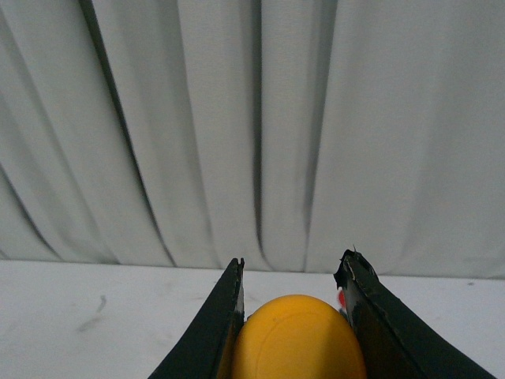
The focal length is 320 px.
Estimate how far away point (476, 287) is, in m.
0.462
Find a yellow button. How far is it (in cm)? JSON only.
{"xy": [297, 337], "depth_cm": 7.6}
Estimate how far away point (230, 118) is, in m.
0.366
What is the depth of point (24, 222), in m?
0.554
